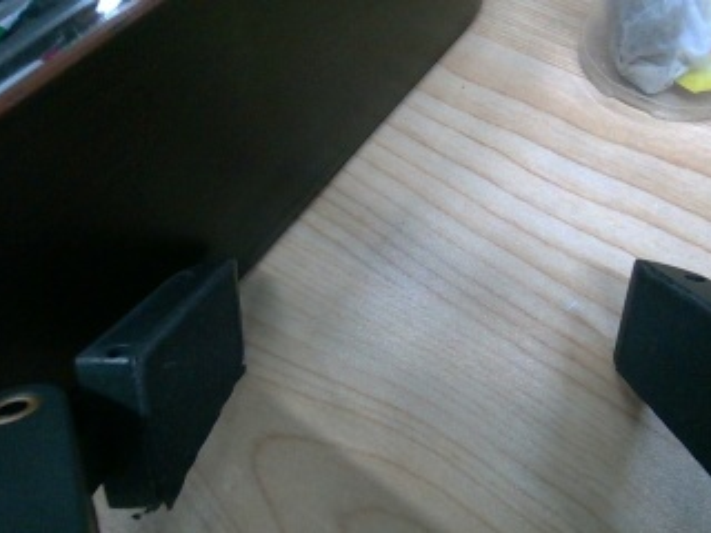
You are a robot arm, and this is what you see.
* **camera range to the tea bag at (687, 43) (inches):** 4.7
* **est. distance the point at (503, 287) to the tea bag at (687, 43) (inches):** 3.3
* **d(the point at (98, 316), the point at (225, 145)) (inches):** 1.3
